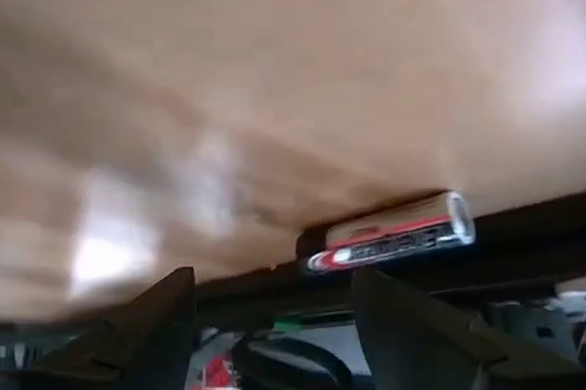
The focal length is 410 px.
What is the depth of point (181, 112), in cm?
7.1
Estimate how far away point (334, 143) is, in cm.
8.1
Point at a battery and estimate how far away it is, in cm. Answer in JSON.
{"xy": [423, 226], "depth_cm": 10.6}
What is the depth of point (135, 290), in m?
0.214
